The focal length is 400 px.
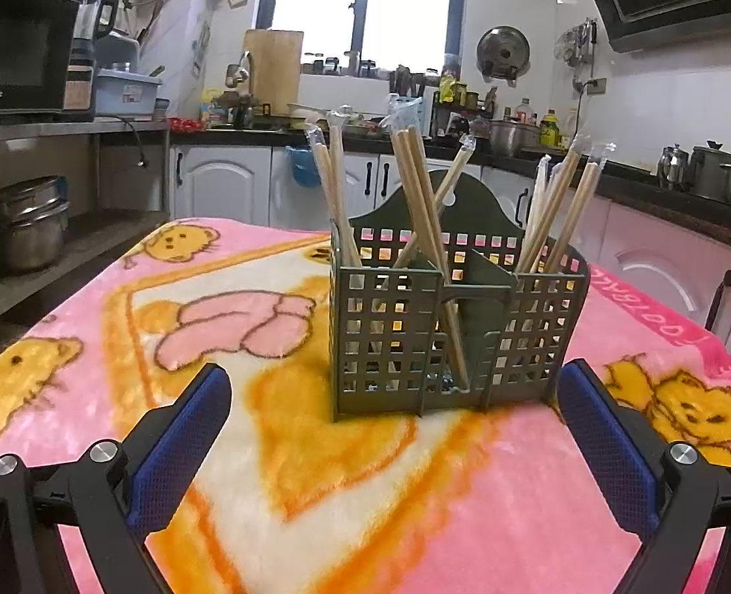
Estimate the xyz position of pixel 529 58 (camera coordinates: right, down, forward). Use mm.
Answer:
(883, -1279, 1764)

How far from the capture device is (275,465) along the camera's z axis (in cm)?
21.6

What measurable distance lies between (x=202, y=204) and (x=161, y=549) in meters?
1.516

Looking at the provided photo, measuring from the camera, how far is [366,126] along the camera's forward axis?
165.8 centimetres

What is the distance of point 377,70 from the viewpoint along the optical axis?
6.066 feet

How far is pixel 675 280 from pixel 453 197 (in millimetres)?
517

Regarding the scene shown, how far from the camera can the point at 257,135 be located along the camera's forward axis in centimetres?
139.2

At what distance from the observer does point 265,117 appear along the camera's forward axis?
1.792 meters

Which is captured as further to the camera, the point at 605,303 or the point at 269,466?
the point at 605,303

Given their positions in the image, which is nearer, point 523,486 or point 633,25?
point 523,486

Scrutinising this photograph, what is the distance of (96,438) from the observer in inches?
7.98

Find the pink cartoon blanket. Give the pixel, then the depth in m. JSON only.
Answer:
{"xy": [272, 433], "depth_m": 0.242}

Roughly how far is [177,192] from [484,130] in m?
1.396

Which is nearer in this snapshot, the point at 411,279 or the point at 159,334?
the point at 411,279

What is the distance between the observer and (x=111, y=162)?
135.4cm

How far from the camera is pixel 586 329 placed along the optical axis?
41.6cm

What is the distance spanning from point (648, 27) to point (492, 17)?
102.8 cm

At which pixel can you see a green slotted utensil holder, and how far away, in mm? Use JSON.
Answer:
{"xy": [454, 332], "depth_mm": 264}

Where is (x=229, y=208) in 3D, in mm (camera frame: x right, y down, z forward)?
(-538, -336, 1490)
